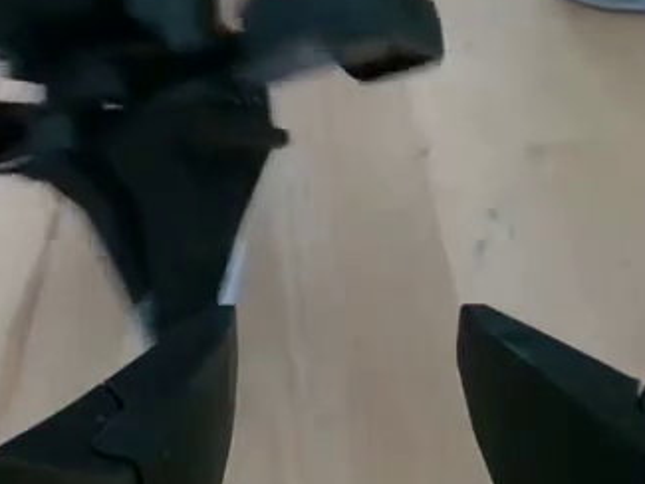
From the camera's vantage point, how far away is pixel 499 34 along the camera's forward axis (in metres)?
0.365

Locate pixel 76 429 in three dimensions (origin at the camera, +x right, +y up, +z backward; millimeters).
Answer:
(-25, -19, -63)

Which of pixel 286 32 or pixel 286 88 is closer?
pixel 286 32

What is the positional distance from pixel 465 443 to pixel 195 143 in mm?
138

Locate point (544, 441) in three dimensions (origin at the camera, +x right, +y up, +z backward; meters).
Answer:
(0.027, -0.024, -0.080)

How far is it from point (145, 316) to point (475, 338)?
0.128 meters

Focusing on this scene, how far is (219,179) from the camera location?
0.201 meters

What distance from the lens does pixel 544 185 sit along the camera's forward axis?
0.292 meters

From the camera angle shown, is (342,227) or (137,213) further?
(342,227)

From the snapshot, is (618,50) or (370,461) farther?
(618,50)

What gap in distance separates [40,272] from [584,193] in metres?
0.254

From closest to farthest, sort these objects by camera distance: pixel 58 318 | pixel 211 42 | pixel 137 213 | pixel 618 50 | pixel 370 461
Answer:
pixel 211 42 → pixel 137 213 → pixel 370 461 → pixel 58 318 → pixel 618 50

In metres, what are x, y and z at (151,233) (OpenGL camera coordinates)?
(-0.052, 0.003, -0.191)

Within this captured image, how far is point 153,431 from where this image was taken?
2.47 inches

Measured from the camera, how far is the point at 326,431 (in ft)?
0.775

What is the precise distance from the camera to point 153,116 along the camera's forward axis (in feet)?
0.592

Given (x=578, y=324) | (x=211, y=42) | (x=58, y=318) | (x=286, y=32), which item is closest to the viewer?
(x=286, y=32)

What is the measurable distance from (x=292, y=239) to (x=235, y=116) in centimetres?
11.3

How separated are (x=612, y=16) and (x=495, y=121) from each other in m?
0.107

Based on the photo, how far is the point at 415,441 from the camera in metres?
0.230

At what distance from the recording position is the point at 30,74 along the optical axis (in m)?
0.185

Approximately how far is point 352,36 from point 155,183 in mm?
80

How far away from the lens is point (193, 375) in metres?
0.076
